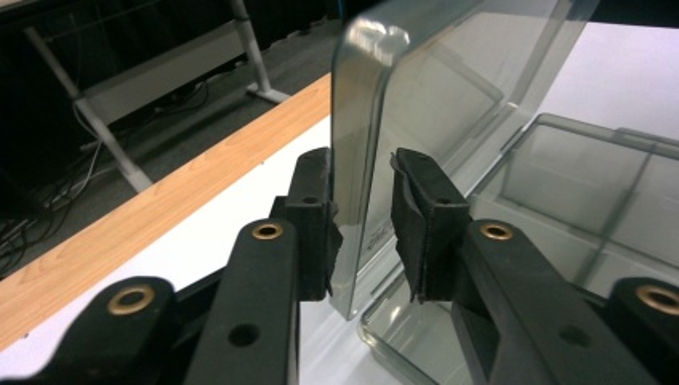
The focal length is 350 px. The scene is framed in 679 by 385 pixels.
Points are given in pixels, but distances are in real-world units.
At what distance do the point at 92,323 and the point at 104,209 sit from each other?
5.280ft

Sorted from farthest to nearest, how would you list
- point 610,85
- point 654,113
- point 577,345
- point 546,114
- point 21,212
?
point 21,212
point 610,85
point 654,113
point 546,114
point 577,345

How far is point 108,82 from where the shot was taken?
1340 mm

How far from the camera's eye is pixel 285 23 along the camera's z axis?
2109 mm

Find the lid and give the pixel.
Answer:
[417, 97]

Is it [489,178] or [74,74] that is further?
[74,74]

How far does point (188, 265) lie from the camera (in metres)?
0.242

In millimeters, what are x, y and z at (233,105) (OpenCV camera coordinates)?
(-557, -460, 1841)

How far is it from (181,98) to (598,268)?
2.090 metres

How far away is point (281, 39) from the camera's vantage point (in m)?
2.287

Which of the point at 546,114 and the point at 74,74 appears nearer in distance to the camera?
the point at 546,114

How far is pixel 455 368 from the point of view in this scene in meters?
0.168

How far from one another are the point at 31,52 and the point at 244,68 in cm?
109.2

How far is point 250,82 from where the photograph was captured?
6.603 ft

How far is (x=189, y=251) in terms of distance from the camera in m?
0.252

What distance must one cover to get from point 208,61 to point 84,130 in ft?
2.165

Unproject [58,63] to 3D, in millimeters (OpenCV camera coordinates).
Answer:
(-918, -422, 1130)

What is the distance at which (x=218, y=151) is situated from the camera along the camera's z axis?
1.231 feet
